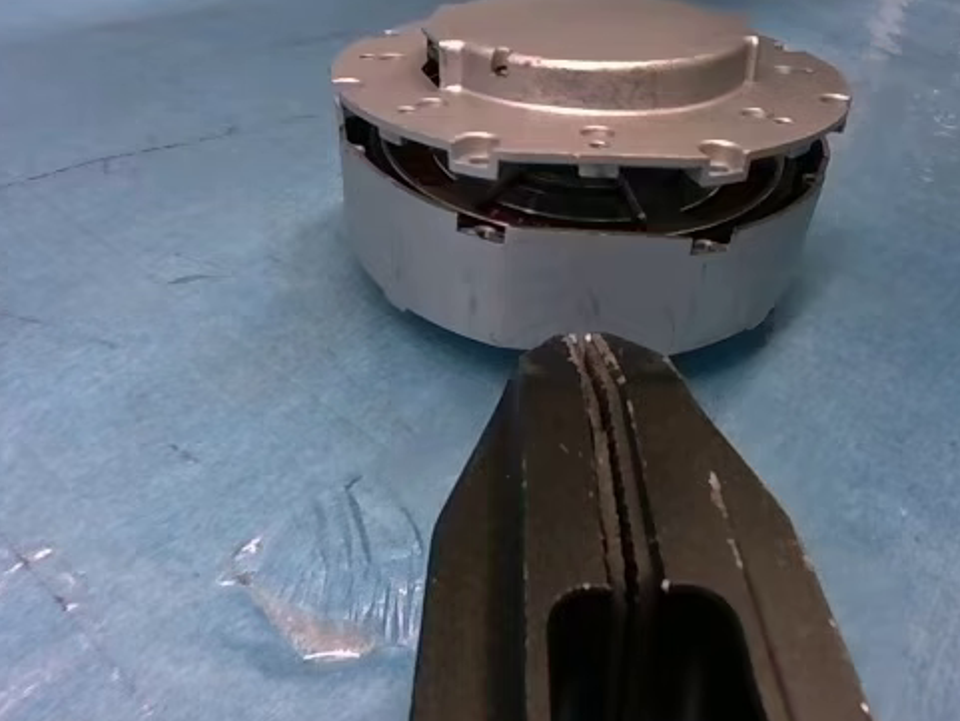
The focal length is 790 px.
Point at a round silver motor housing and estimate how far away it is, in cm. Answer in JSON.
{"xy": [569, 162], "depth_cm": 11.5}
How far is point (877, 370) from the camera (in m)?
0.15
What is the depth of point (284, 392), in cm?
13.0
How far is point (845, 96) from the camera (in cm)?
13.8
